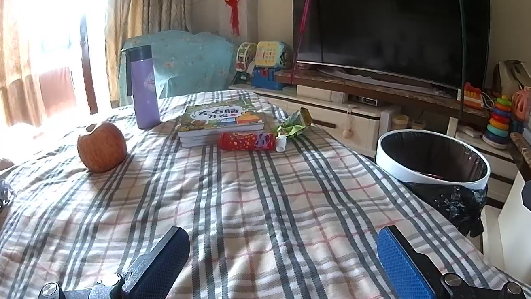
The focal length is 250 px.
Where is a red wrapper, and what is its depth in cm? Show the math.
Location: (246, 140)
Endpoints: (218, 141), (275, 141)
Size in the image = 275 - 218 = 57 px
Physical size ~ 9.6 cm
Distance from the camera = focal length * physical size / size in the image = 250 * 9.6 / 57 = 42.1 cm
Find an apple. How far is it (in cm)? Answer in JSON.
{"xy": [101, 146], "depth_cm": 33.4}
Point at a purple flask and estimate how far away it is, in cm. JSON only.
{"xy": [143, 87], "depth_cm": 49.2}
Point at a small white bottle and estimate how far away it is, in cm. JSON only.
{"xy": [281, 145], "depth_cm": 41.0}
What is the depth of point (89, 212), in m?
0.249
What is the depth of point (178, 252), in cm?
9.1
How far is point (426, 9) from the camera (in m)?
0.952
